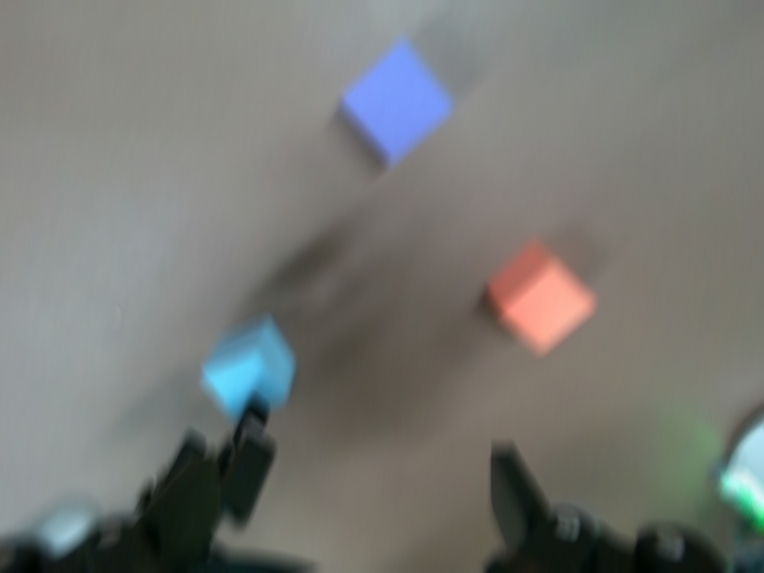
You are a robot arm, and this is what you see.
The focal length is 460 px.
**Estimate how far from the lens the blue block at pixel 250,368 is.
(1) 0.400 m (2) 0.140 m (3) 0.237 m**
1

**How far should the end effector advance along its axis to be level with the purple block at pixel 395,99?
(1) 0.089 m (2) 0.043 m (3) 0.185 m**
3

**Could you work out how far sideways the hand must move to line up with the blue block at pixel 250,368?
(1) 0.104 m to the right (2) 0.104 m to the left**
2

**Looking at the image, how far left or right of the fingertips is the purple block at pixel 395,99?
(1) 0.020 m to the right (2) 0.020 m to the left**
1

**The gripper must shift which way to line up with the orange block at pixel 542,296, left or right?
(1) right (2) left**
1

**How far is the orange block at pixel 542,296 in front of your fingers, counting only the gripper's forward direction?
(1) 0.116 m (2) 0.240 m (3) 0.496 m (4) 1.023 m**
2

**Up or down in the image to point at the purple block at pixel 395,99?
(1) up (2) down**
1

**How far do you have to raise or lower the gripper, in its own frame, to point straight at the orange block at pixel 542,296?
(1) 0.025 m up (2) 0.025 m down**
1

